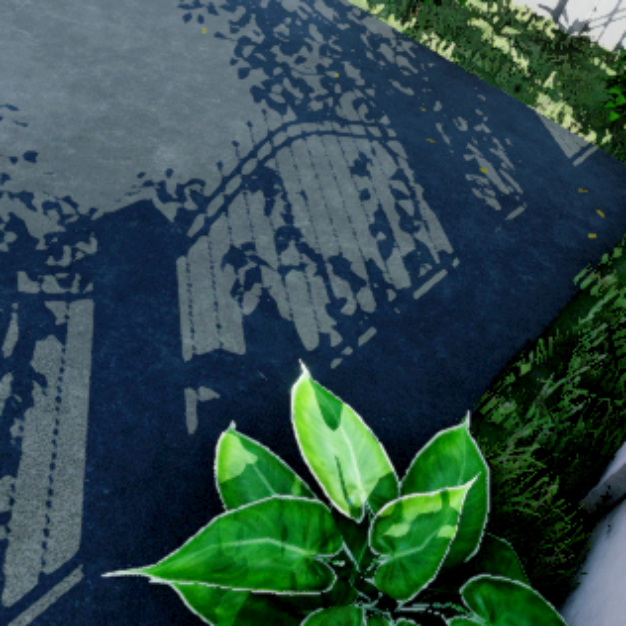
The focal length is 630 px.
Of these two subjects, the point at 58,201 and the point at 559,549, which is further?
the point at 58,201

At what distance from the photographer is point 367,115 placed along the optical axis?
19.7 ft

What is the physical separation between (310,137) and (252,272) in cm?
182

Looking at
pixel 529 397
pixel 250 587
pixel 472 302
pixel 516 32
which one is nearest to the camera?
pixel 250 587

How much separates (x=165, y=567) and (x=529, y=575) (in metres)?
1.85

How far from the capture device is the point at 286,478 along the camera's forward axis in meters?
3.09

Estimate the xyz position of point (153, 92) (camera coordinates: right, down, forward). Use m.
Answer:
(-1.43, -1.99, 5.44)

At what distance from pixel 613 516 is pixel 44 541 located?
2834 millimetres

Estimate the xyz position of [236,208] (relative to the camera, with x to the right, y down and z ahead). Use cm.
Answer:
(-58, -81, 470)

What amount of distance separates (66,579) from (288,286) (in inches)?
83.8

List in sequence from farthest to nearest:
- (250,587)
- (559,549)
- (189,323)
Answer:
1. (189,323)
2. (559,549)
3. (250,587)

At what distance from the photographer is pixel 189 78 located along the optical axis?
572 centimetres

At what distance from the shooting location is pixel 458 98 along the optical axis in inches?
264

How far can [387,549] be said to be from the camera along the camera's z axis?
8.70 feet

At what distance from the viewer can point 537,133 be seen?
6593mm

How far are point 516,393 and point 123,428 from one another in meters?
2.46

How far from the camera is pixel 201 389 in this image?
366cm

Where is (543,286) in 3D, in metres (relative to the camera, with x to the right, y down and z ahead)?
(1.80, -0.24, 4.96)

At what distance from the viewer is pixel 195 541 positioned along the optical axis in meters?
2.43

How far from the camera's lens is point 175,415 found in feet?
11.6

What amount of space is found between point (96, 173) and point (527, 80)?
552cm

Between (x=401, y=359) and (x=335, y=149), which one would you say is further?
(x=335, y=149)

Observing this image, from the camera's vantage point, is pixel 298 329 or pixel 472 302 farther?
pixel 472 302
